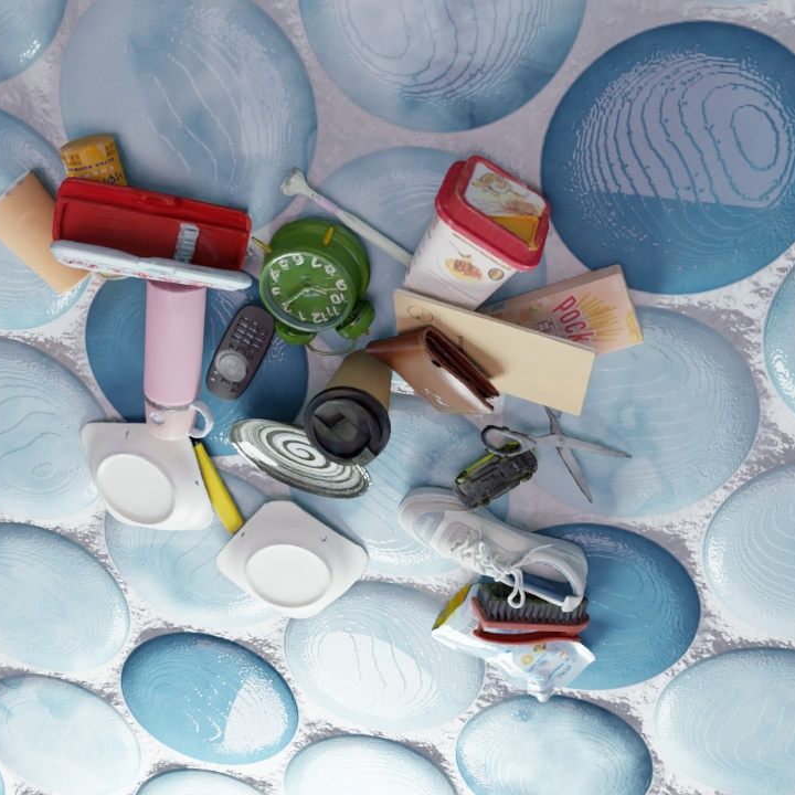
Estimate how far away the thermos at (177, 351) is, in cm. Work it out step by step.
Opposite edges: (173, 284), (179, 440)
Actual size across the line of sight ≈ 17.8 cm
Size in pixels = sqrt((179 - 173)^2 + (440 - 284)^2) = 156 px
Focal length ≈ 1010 px
Depth = focal length * actual size / size in pixels = 1010 * 17.8 / 156 = 115.2 cm
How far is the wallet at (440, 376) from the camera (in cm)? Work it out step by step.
Opposite edges: (396, 335), (488, 413)
Actual size across the line of sight ≈ 13.0 cm
Size in pixels = sqrt((488 - 396)^2 + (413 - 335)^2) = 121 px
Depth = focal length * actual size / size in pixels = 1010 * 13.0 / 121 = 108.5 cm
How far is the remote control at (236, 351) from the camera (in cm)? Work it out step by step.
Opposite edges: (263, 307), (218, 398)
Actual size across the line of sight ≈ 11.6 cm
Size in pixels = sqrt((263 - 218)^2 + (398 - 307)^2) = 102 px
Depth = focal length * actual size / size in pixels = 1010 * 11.6 / 102 = 114.9 cm
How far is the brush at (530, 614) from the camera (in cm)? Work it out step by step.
Opposite edges: (470, 600), (589, 620)
Actual size across the line of sight ≈ 14.7 cm
Size in pixels = sqrt((589 - 470)^2 + (620 - 600)^2) = 121 px
Depth = focal length * actual size / size in pixels = 1010 * 14.7 / 121 = 122.7 cm
